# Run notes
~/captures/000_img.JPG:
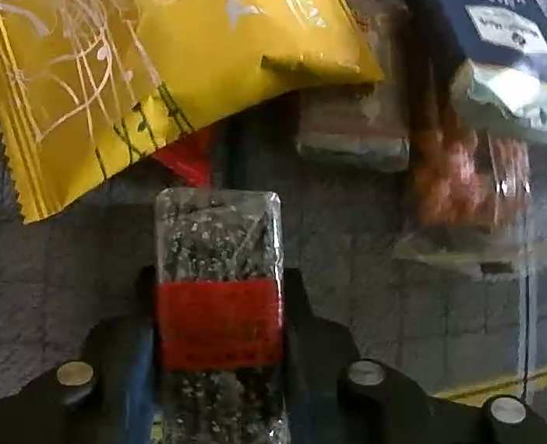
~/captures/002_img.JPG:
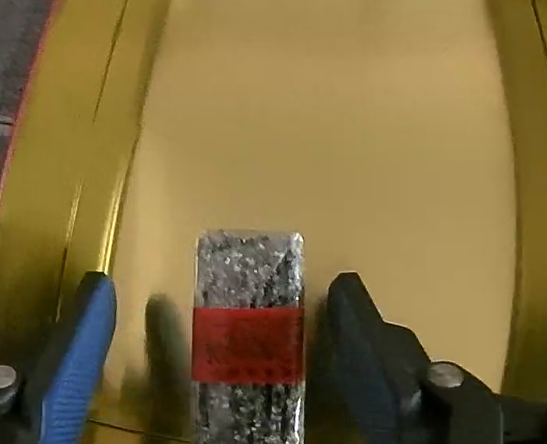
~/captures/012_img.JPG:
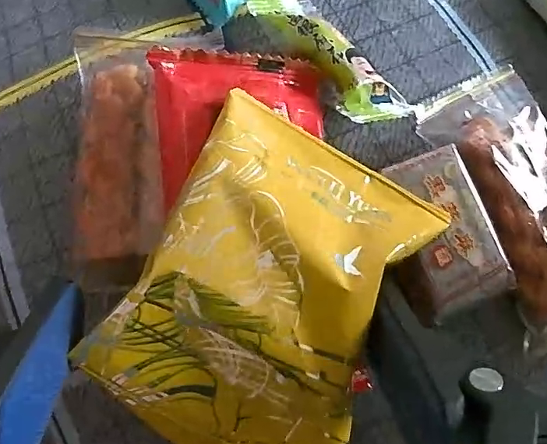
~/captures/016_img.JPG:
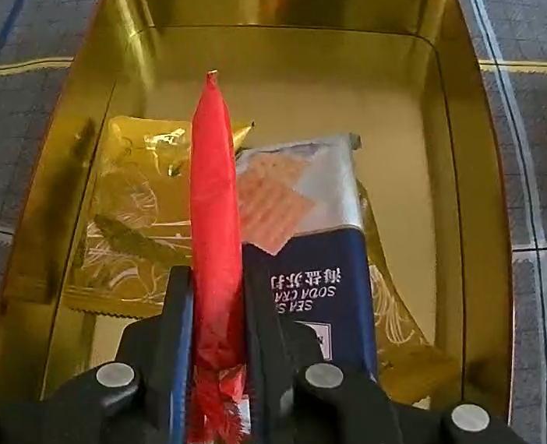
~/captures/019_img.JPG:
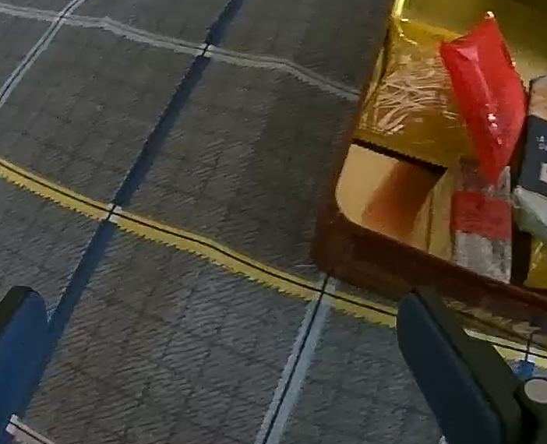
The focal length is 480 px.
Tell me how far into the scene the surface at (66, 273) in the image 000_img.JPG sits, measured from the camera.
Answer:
It's roughly 122 millimetres from the lens.
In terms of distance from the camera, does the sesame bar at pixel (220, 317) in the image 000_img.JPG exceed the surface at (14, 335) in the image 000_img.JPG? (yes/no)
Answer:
No
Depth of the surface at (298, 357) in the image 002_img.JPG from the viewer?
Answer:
The depth is 111 millimetres.
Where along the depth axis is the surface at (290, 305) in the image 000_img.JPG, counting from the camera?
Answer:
104 millimetres, roughly.
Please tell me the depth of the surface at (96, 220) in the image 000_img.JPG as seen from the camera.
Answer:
I'd estimate 126 millimetres.
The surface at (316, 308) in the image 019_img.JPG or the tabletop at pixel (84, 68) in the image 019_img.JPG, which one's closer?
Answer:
The surface at (316, 308) in the image 019_img.JPG is closer to the camera.
